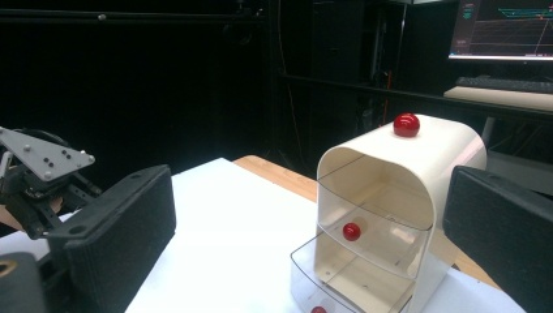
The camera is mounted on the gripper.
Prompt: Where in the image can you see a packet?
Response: not visible

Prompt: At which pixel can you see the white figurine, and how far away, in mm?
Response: no white figurine in this image

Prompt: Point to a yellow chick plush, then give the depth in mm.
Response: not found

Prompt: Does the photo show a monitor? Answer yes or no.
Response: yes

